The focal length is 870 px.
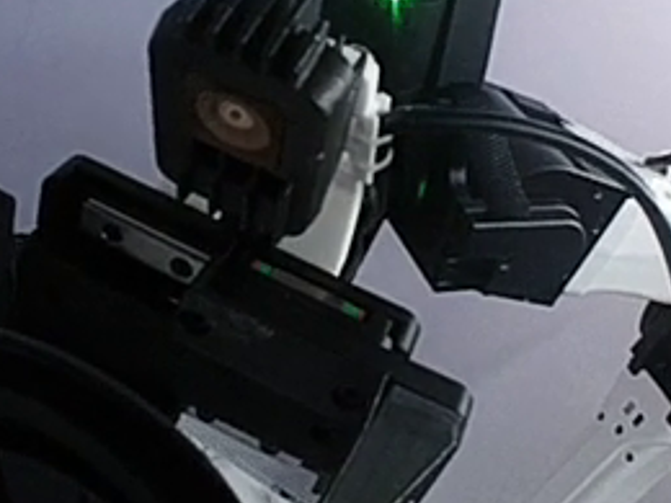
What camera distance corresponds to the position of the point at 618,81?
0.677 meters

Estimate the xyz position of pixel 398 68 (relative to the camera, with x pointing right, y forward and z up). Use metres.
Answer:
(0.019, 0.250, 0.053)

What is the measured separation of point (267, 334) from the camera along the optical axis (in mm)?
200

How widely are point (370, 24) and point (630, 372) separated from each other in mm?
353

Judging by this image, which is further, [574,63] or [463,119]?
[574,63]

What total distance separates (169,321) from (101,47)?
22.68 inches

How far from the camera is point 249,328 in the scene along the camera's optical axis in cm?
20.1

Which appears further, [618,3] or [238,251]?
[618,3]

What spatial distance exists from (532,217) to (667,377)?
0.250m

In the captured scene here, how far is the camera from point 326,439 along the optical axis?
215 millimetres

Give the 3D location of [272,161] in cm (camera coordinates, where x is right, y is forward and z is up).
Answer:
(-1.2, 16.7, 1.7)

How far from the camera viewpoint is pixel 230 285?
0.668 ft

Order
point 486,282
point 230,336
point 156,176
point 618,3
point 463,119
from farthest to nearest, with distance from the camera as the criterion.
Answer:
point 156,176 → point 618,3 → point 486,282 → point 463,119 → point 230,336

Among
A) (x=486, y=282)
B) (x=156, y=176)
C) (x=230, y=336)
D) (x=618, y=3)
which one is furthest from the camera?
(x=156, y=176)

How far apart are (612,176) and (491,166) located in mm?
72

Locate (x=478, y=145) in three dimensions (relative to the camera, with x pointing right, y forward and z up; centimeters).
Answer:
(4.8, 28.8, 3.5)

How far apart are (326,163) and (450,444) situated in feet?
0.226

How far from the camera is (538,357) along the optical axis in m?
0.771

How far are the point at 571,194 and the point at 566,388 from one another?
51.0cm

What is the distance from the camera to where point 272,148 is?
0.535ft

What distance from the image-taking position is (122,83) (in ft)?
2.419

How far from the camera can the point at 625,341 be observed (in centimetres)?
75.1

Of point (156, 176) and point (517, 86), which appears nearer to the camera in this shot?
point (517, 86)
